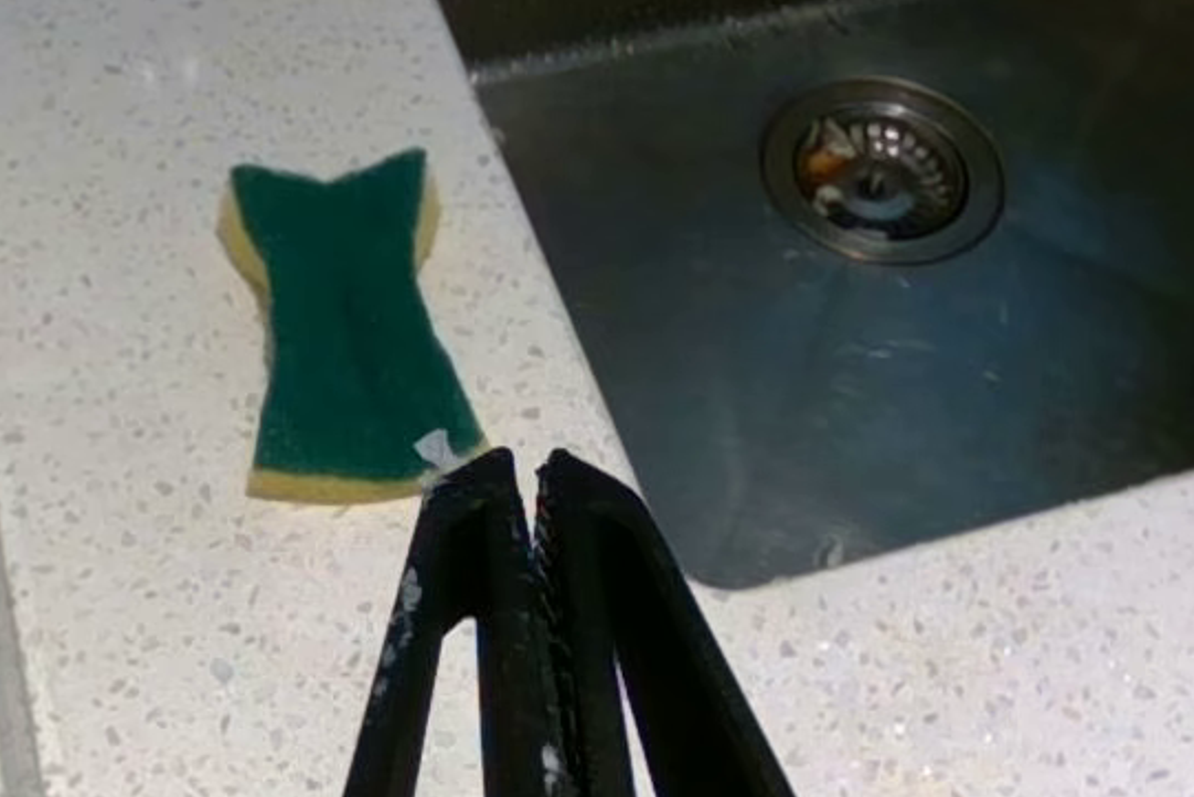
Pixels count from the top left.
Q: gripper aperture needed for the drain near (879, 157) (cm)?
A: The drain near (879, 157): about 11.4 cm.
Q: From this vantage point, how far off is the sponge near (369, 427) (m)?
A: Its depth is about 0.344 m.
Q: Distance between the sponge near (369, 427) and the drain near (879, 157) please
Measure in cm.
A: Roughly 45.1 cm.
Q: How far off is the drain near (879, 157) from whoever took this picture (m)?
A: About 0.690 m.
